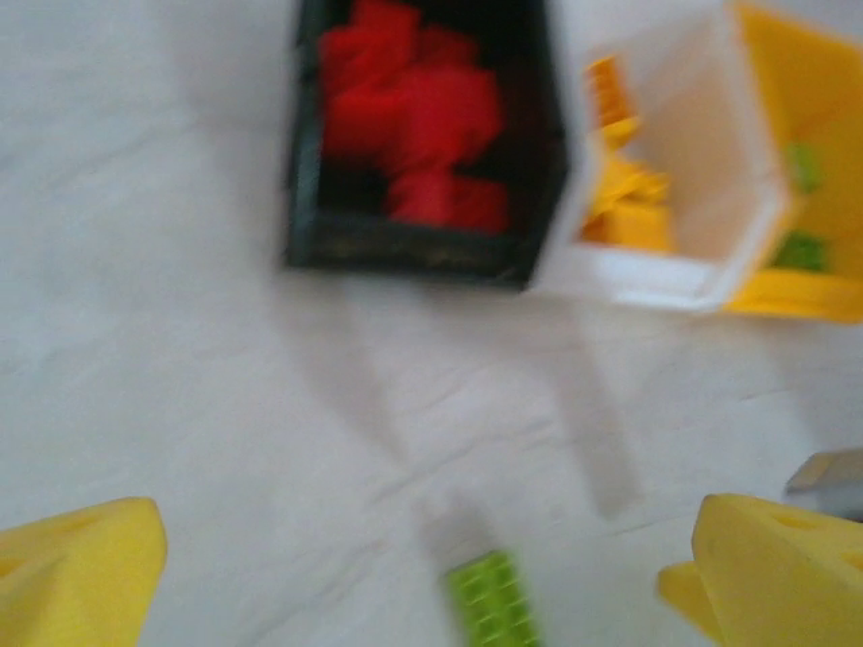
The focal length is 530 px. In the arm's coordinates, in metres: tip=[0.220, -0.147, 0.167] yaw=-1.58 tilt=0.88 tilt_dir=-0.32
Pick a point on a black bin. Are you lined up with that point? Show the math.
Black bin: pixel (406, 250)
Going straight down, the gripper lands at: (301, 528)
Error right in the image ~ 0.031 m
Error up in the image ~ 0.117 m
Image right, in the arm's axes = (cos(yaw), sin(yaw)) = (cos(-1.58), sin(-1.58)) = (-0.009, -1.000)
Image up, in the arm's axes = (-sin(yaw), cos(yaw)) = (1.000, -0.009)
Move = error right * image right + error up * image up = 0.031 * (-0.009, -1.000) + 0.117 * (1.000, -0.009) = (0.117, -0.032) m
Target = tip + move = (0.220, -0.147) + (0.117, -0.032) = (0.337, -0.179) m
Length of the move = sqrt(0.117**2 + (-0.032)**2) = 0.121 m
Lined up (within 0.02 m)? 0.121 >= 0.02, so no
